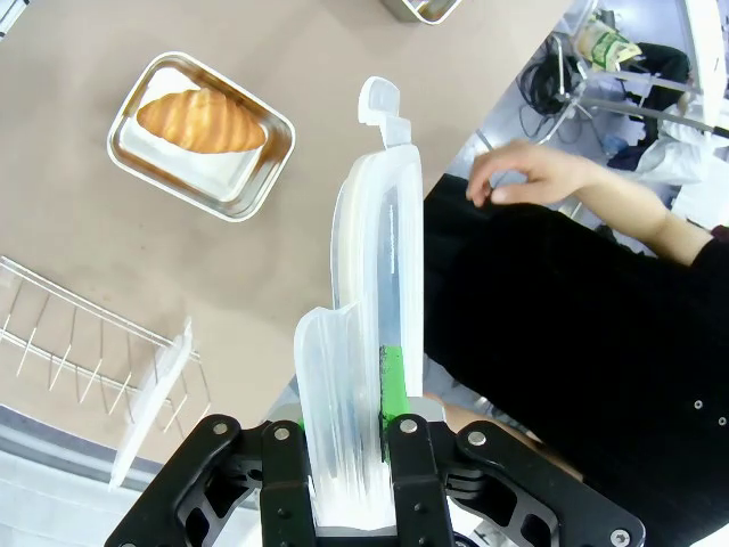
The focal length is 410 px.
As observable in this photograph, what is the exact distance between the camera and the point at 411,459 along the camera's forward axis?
3.63 inches

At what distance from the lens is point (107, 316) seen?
1.436 feet

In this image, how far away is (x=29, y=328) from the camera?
0.380 m

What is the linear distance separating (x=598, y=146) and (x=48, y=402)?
2.907 meters

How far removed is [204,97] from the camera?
1.232 feet

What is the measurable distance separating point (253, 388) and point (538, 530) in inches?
22.42

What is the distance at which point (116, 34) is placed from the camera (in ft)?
1.047

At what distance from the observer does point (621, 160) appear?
2280 mm

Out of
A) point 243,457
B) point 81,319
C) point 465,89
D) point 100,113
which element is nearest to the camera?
point 243,457

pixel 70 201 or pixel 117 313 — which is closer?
pixel 70 201

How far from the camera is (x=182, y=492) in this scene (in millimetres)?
81

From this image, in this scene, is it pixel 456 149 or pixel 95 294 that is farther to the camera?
pixel 456 149

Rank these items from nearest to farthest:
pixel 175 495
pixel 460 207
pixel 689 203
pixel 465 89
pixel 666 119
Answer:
pixel 175 495
pixel 465 89
pixel 460 207
pixel 666 119
pixel 689 203

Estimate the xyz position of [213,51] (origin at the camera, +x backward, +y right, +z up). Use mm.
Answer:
(-385, -166, 255)

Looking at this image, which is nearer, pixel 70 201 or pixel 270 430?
pixel 270 430

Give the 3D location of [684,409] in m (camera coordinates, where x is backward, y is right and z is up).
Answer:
(-0.362, 0.371, -0.147)

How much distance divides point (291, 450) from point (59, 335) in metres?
0.472

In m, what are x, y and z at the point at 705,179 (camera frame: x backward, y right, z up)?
(-1.958, 2.203, 0.672)

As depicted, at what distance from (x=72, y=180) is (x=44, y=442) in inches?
63.00

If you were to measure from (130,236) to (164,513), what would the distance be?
42.6 centimetres

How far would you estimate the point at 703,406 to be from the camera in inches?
13.58

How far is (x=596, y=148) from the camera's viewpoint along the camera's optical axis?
2301 mm

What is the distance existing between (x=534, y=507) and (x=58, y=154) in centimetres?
48.4
